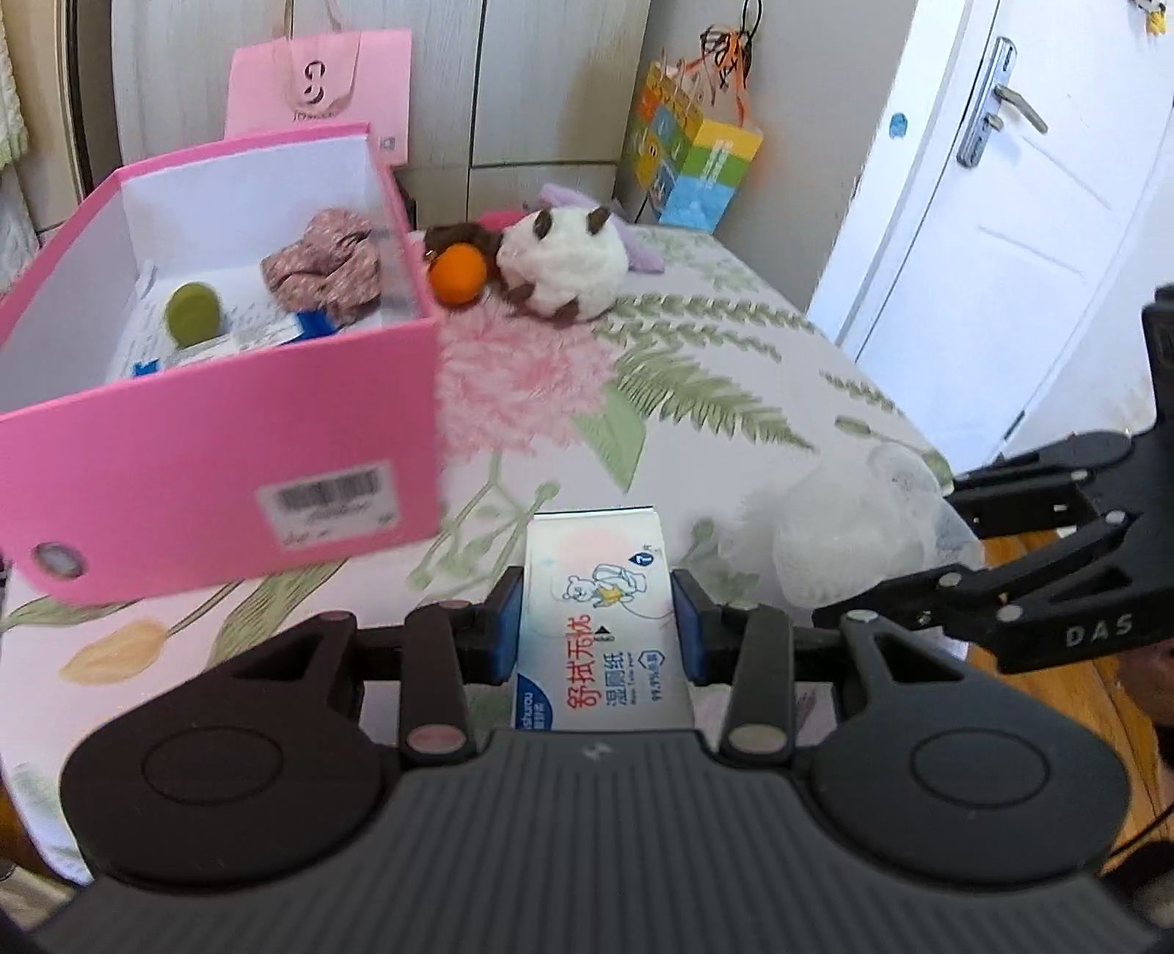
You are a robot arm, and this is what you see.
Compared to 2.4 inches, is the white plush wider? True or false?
True.
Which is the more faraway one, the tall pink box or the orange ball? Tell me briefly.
the orange ball
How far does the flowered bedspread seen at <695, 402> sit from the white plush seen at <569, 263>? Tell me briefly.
roughly 4.5 inches
